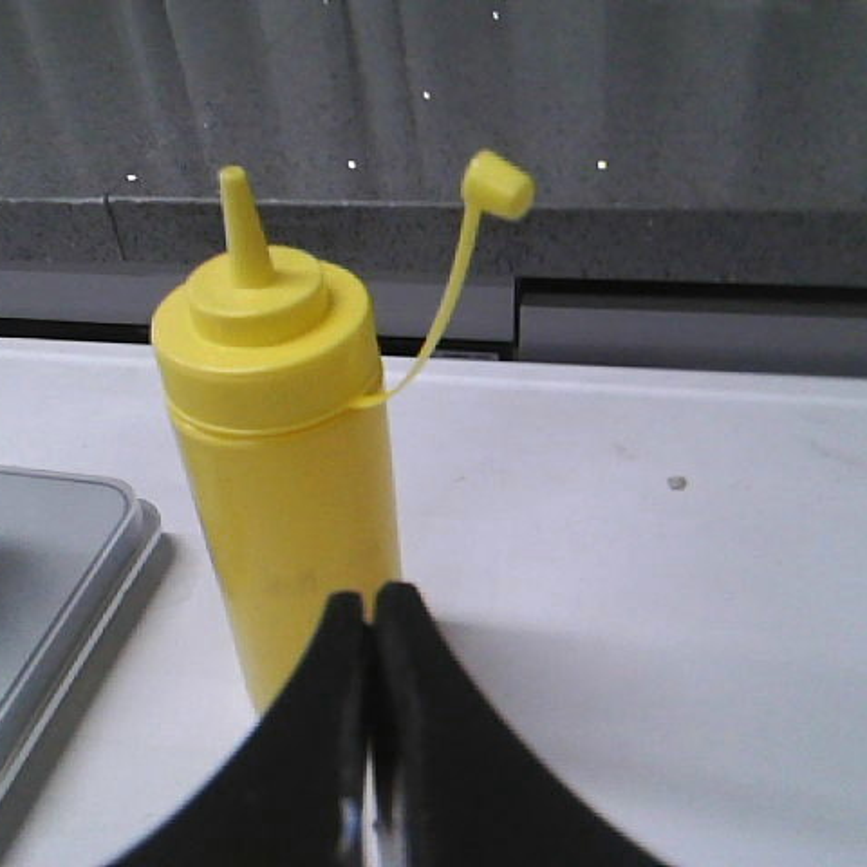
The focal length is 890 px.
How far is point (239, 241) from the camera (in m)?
0.229
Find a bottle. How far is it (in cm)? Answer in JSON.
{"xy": [262, 338], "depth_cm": 22.7}
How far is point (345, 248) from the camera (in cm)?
48.0
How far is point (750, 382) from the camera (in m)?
0.466
